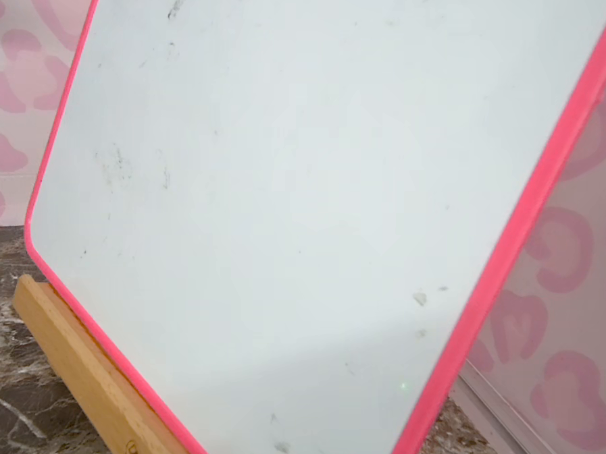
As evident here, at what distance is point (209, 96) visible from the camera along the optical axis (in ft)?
0.682

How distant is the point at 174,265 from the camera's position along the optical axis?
204mm

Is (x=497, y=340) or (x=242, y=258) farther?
(x=497, y=340)

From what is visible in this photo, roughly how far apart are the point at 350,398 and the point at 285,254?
0.175 feet

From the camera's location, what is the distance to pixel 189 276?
0.651 ft

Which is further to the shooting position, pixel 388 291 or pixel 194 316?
pixel 194 316

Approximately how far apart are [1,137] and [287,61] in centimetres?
36.2

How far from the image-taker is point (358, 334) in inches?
5.88

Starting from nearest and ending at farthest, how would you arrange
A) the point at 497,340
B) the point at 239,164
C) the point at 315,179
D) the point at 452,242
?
the point at 452,242
the point at 315,179
the point at 239,164
the point at 497,340

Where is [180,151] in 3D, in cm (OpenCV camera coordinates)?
(-5.9, -3.3, 21.4)

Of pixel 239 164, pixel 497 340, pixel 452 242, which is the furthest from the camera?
pixel 497 340

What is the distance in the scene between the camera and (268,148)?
0.602 ft

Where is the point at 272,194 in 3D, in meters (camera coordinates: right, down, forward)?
(-0.013, -0.011, 0.179)

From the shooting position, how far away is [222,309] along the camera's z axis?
0.604 feet

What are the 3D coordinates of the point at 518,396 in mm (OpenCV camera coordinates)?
(172, 129, 374)

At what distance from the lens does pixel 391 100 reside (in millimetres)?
156

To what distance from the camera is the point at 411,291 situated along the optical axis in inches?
5.60

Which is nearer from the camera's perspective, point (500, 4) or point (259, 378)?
point (500, 4)

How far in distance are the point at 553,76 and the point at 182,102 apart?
6.08 inches

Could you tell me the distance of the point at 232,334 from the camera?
0.180m

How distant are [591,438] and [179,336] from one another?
0.299 m

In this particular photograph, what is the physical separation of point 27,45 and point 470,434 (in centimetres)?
45.5

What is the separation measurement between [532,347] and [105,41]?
0.364 m
